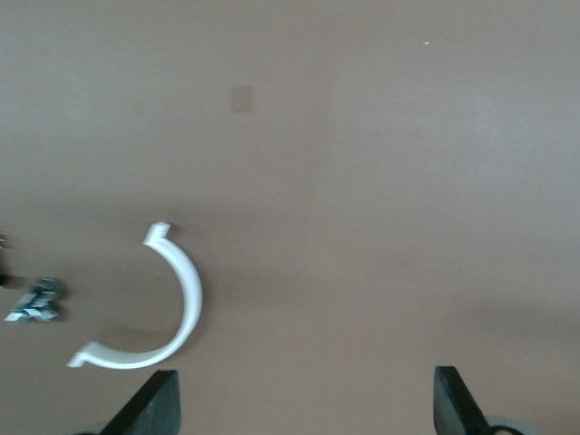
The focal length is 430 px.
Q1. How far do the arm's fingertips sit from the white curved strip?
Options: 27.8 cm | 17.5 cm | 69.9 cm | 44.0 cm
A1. 44.0 cm

